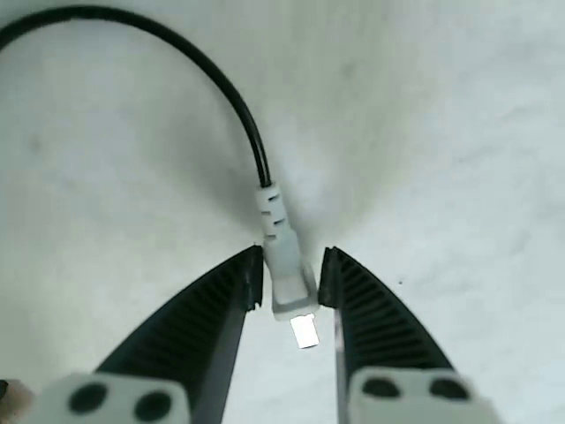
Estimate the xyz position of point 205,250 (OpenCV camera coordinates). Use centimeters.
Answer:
(-2.5, 1.5, 13.6)

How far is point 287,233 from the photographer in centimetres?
12.3

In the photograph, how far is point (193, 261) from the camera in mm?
138

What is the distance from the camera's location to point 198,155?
0.399ft

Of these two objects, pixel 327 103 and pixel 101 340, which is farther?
pixel 101 340

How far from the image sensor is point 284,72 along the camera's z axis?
0.11m

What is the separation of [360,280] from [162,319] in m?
0.05

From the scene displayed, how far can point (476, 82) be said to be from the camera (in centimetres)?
11.1

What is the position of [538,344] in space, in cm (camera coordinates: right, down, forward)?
(9.9, 5.2, 15.2)

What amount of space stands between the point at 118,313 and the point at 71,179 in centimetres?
5.2

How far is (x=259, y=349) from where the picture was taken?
0.15 metres

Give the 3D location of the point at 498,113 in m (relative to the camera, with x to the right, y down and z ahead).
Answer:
(0.063, -0.027, 0.114)

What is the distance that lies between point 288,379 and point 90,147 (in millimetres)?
109

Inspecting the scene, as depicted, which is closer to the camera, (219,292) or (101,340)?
(219,292)

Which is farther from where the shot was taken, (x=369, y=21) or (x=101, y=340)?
(x=101, y=340)

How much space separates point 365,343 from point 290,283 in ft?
0.12

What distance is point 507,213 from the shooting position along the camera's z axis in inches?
5.10

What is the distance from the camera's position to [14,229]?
0.13 m

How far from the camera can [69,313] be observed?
14.5cm

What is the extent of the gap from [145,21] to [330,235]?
0.270ft

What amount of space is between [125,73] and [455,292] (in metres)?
0.13
